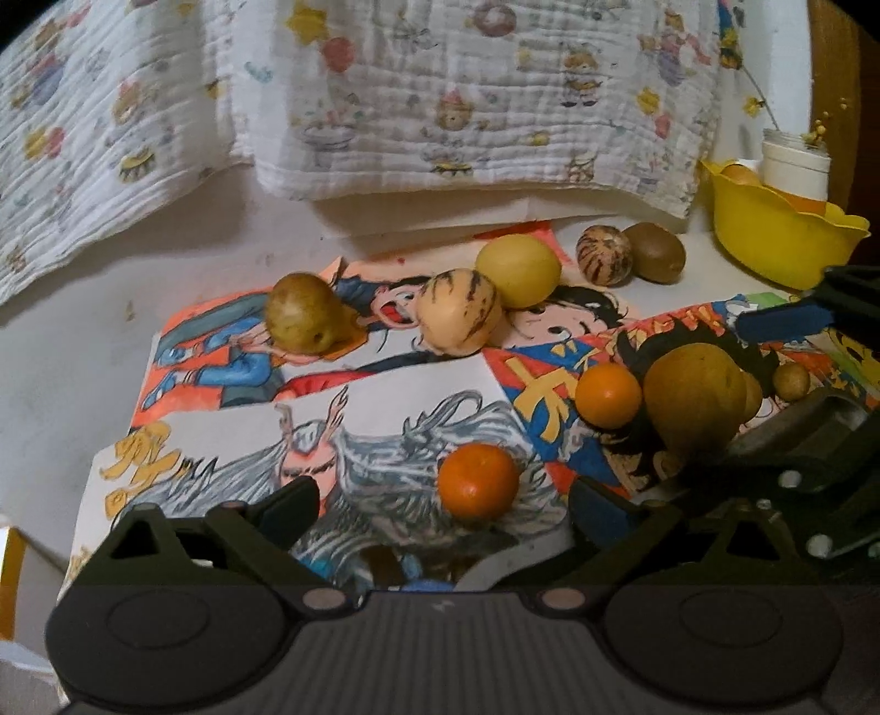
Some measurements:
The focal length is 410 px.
need width of the small orange at column 478, row 482 1.3 in.
For my depth test, please say which of the cartoon posters at column 384, row 434 and the yellow bowl at column 776, row 242 is the farther object. The yellow bowl.
